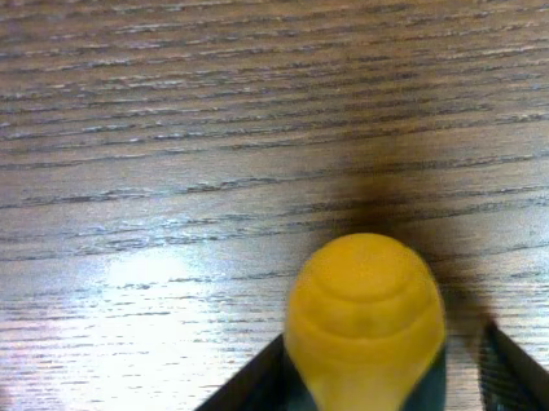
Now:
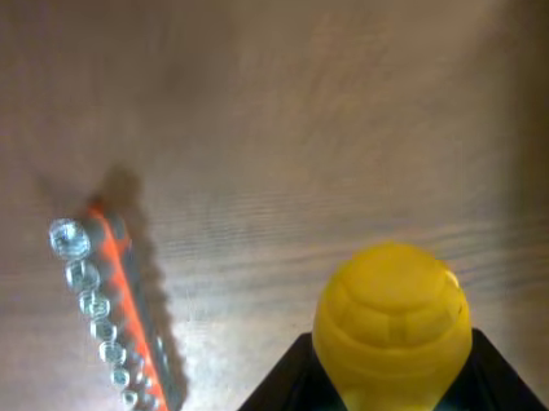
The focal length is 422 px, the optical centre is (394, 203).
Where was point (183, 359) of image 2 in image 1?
out of view
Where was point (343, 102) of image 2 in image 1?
out of view
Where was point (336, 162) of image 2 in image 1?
out of view
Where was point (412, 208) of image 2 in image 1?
[507, 62]
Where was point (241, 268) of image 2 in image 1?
[85, 205]
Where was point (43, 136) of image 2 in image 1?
out of view
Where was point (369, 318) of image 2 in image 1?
moved
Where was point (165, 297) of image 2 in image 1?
out of view
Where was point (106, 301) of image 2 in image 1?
out of view
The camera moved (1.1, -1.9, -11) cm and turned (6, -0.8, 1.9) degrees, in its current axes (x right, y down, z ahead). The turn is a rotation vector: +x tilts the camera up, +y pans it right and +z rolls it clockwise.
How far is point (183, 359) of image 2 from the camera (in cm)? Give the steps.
Match in image 1: out of view, so can't triangulate
Depth by eye ≈ 20.9 cm
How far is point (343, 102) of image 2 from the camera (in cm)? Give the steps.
Match in image 1: out of view, so can't triangulate
Depth by eye ≈ 16.6 cm
